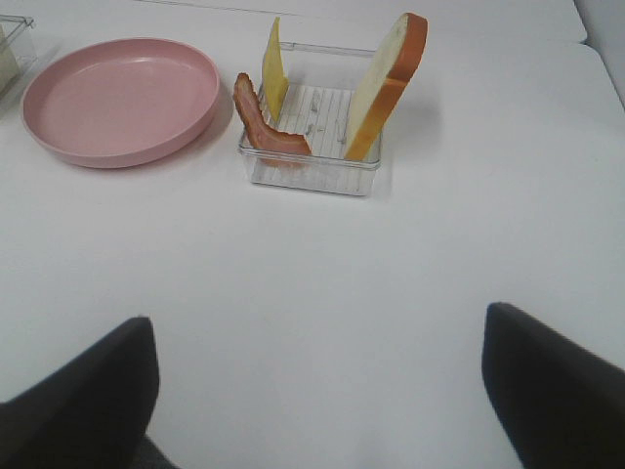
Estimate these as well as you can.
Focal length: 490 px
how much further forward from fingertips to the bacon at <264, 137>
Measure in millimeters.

362 mm

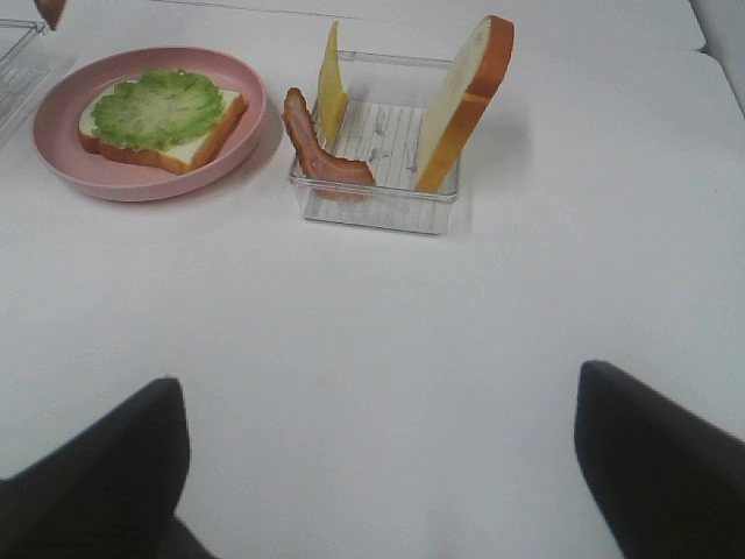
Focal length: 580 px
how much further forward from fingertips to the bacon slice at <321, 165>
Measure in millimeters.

362 mm

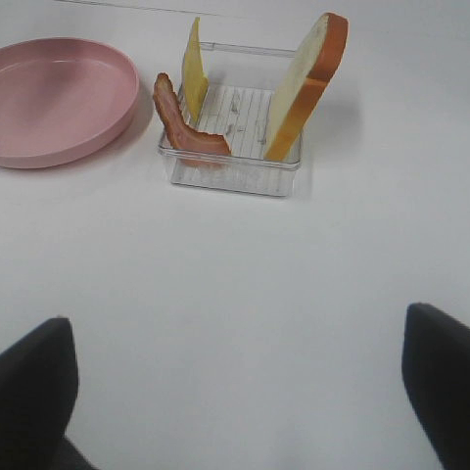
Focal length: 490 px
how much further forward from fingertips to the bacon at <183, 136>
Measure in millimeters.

362 mm

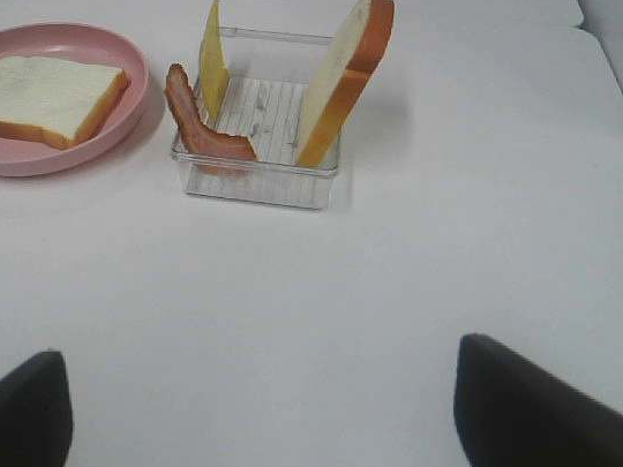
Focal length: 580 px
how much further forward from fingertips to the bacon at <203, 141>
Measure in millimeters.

362 mm

